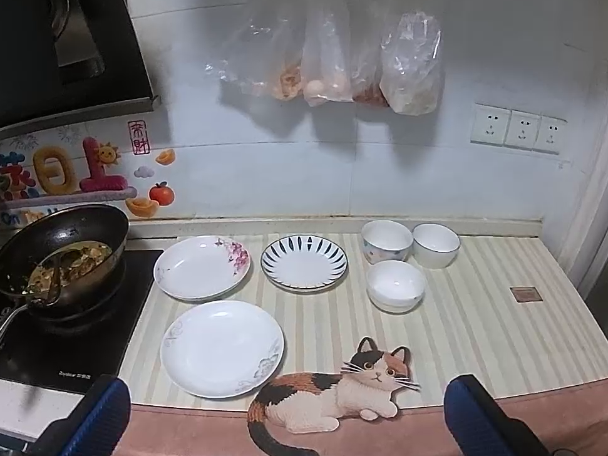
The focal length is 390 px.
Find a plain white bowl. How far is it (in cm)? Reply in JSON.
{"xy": [395, 285], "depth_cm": 72.3}
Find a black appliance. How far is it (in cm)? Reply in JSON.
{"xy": [64, 356], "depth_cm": 61.8}
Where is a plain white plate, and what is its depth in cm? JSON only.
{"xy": [221, 348], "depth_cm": 64.8}
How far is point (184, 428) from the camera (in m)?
0.529
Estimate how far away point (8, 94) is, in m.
0.461
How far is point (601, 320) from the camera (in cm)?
74.1
